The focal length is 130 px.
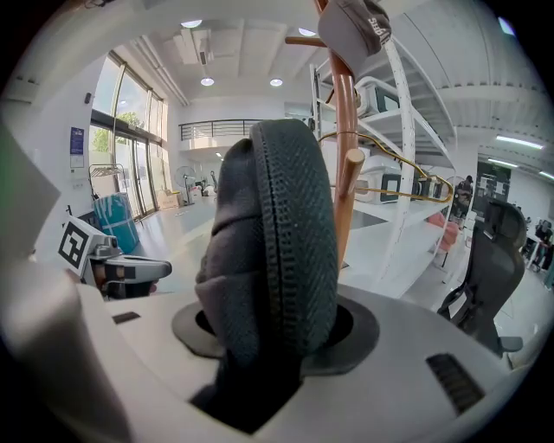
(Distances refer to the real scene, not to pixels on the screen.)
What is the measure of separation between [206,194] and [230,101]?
14.943 feet

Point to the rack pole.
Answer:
[344, 173]

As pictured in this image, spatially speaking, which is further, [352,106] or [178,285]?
[178,285]

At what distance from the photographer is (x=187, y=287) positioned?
99.2 centimetres

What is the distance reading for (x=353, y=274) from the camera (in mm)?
641

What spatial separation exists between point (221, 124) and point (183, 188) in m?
3.45

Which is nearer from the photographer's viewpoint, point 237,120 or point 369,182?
point 369,182

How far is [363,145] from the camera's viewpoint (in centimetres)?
91.6

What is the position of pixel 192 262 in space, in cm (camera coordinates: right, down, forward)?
(-99.2, 54.0, 135.3)

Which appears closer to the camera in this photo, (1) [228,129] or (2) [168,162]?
(2) [168,162]

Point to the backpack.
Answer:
[277, 234]

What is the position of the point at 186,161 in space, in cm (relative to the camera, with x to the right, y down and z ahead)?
(-427.0, -267.0, 523.5)

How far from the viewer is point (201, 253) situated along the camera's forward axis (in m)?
1.52

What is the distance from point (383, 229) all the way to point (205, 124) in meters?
7.42

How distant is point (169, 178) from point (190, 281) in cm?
574.7

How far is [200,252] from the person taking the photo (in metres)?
1.56

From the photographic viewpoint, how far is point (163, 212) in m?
3.62

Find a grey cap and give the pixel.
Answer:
(355, 30)

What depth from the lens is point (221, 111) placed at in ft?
15.89

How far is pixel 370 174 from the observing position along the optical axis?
1.783 feet
